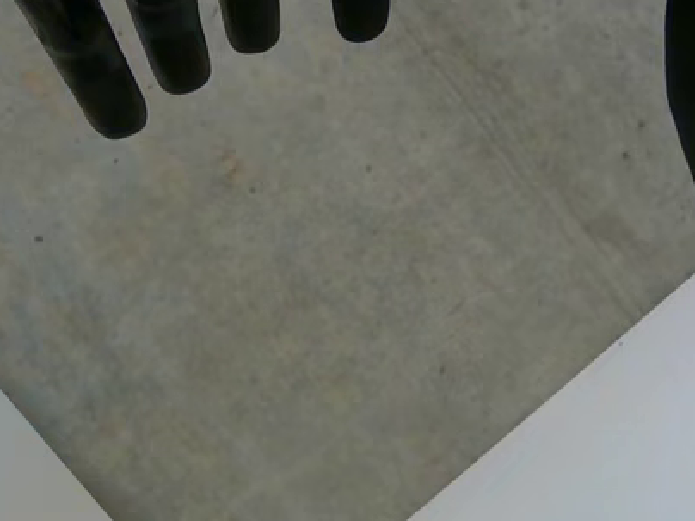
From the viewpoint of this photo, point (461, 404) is 724 mm away.
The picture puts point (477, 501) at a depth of 637 mm.
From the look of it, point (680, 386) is 553 mm from the camera.
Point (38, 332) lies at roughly 693 mm from the camera.
